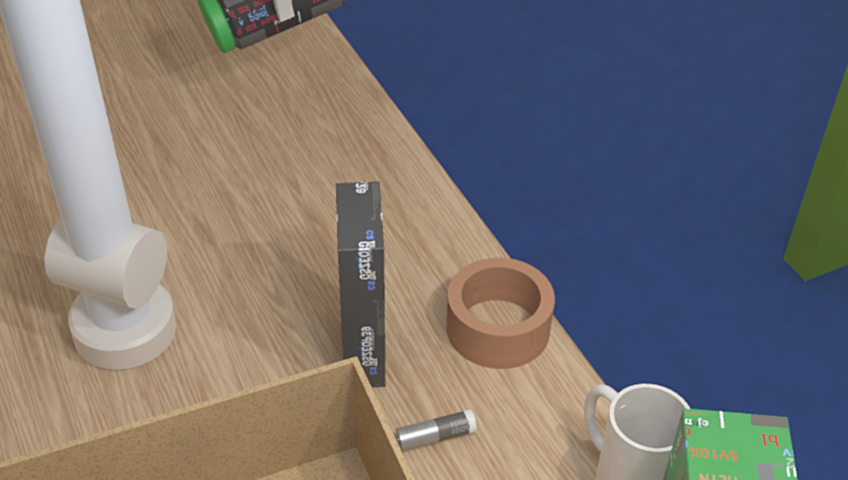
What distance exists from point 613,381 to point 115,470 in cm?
124.2

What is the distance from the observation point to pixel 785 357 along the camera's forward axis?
6.765 ft

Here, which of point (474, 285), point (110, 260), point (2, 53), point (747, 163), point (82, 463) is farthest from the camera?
point (747, 163)

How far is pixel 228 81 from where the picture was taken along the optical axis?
141.3cm

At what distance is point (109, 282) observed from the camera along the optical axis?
3.312 feet

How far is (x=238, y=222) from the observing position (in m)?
1.234

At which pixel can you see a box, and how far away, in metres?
[362,276], 0.971 metres

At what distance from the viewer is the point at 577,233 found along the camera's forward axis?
228.3 cm

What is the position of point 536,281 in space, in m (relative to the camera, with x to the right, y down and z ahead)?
(0.108, 0.040, 1.112)

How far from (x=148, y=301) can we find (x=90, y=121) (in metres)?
0.236

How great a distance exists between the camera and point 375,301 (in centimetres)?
99.4

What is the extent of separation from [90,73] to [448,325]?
41.4 centimetres

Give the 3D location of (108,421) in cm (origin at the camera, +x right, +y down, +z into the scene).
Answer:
(-28.6, 16.4, 104.4)

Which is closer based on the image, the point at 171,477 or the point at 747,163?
the point at 171,477

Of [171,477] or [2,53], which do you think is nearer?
[171,477]

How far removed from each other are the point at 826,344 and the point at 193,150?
1287 mm

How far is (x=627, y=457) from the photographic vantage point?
0.910 meters

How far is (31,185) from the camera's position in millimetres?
1271
